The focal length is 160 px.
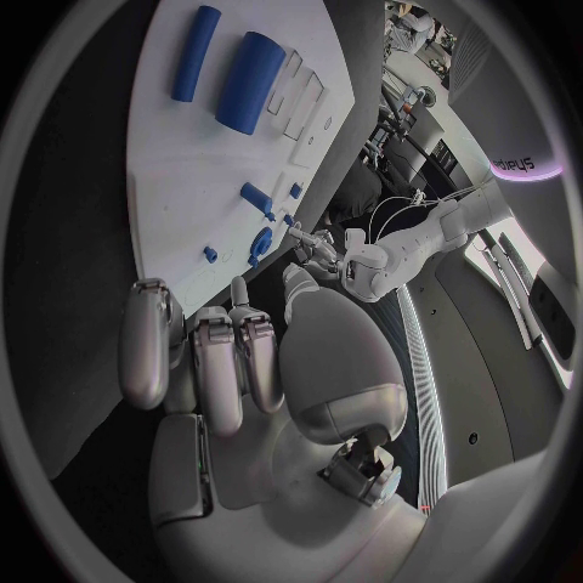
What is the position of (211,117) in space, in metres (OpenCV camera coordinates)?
(-0.060, -0.111, 0.094)

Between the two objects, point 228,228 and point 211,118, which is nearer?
point 211,118

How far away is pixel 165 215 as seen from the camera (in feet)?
0.337

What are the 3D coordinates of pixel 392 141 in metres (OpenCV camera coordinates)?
(1.004, -1.133, 1.105)

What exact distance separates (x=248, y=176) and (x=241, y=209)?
3.9 cm

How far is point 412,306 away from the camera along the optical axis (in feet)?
6.831

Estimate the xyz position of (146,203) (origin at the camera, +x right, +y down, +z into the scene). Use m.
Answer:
(-0.098, -0.049, 0.083)

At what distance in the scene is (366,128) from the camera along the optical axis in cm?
46.3

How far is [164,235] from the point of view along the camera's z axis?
0.112 meters

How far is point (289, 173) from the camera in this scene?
0.254 m

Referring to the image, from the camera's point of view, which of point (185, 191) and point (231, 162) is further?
point (231, 162)

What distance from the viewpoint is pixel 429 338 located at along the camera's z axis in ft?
5.009

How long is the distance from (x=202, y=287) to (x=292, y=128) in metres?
0.222

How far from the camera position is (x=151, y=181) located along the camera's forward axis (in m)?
0.078

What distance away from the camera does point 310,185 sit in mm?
401

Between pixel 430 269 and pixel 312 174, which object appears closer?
pixel 312 174

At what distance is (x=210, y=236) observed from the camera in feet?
0.562

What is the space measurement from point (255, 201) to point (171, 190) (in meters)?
0.089

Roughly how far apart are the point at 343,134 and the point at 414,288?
109.00 inches

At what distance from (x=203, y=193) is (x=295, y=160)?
175 mm

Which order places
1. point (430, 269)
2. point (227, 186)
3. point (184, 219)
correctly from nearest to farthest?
point (184, 219) < point (227, 186) < point (430, 269)

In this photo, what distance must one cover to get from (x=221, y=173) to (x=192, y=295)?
161mm

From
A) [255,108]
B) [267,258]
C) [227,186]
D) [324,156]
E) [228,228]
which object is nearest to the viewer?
[255,108]
